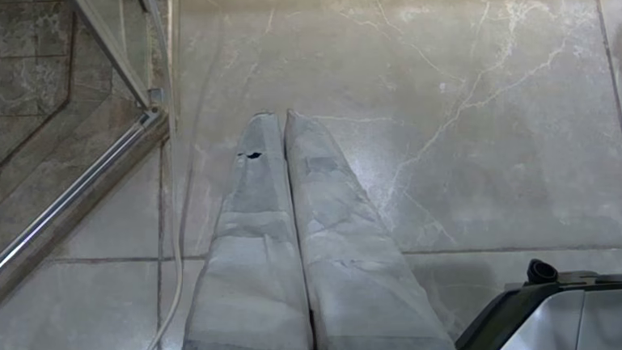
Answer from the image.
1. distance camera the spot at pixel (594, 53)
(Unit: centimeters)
72.0 centimetres
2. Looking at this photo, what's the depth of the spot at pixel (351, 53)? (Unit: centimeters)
68.4 centimetres
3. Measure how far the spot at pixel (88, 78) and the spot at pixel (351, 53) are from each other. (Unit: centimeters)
33.6 centimetres
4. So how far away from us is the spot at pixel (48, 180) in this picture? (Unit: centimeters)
57.8 centimetres
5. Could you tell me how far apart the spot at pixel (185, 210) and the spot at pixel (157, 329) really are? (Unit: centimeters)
14.0 centimetres
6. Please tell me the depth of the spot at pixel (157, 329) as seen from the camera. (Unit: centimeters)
58.8 centimetres
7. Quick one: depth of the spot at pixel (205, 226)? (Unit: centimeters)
62.0 centimetres
